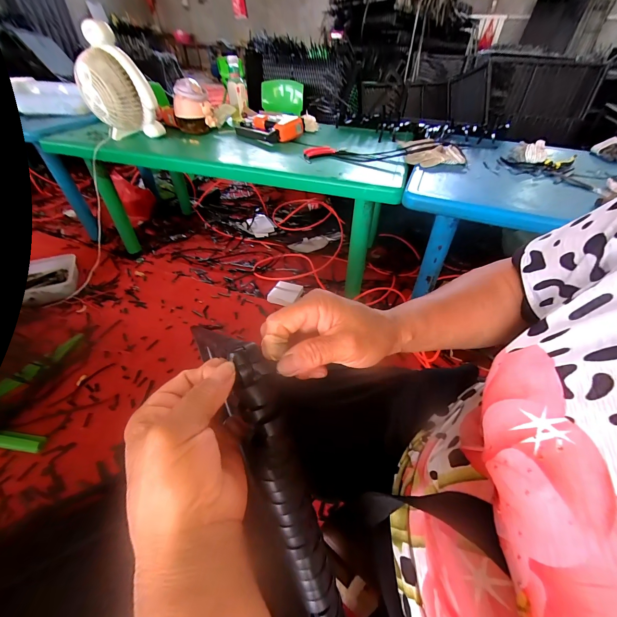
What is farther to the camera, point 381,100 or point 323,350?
point 381,100

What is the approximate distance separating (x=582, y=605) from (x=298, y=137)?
1.169 meters

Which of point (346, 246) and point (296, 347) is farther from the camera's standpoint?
point (346, 246)

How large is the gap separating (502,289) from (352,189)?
577 mm

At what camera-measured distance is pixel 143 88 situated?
0.898 metres

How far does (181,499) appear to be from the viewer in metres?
0.136

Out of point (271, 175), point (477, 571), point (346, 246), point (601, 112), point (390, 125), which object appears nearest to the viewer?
point (477, 571)

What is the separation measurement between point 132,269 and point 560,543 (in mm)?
1461

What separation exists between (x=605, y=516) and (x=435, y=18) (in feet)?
8.822

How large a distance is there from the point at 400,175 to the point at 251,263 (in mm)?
758

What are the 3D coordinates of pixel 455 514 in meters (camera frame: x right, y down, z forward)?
(0.109, 0.153, 0.218)

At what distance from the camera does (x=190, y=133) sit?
41.69 inches

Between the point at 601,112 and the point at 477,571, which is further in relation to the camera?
the point at 601,112

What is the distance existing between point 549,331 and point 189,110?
1162 millimetres

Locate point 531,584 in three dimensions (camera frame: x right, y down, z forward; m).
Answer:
(0.116, 0.143, 0.153)

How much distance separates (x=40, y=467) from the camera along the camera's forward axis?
719 millimetres

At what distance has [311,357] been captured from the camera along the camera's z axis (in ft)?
0.679

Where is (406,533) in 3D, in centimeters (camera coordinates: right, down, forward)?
(8.8, 20.3, 26.5)

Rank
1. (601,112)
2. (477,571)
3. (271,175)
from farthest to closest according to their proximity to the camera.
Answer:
(601,112)
(271,175)
(477,571)

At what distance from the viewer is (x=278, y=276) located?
122.9 centimetres

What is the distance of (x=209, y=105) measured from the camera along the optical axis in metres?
1.018

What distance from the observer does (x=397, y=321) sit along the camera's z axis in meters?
0.239

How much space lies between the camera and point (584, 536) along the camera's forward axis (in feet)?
0.457
